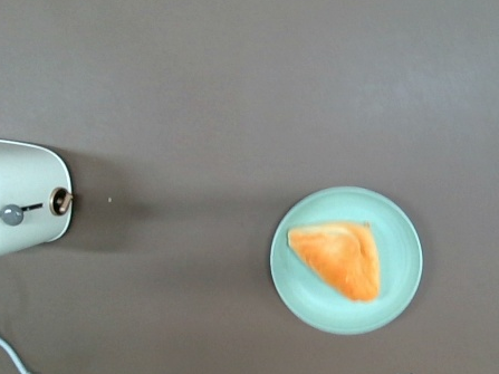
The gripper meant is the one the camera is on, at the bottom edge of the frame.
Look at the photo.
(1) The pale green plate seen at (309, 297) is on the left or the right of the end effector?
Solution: right
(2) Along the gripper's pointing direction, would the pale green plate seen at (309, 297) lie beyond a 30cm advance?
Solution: yes
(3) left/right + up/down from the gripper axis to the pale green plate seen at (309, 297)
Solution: right 2.3cm, down 10.2cm
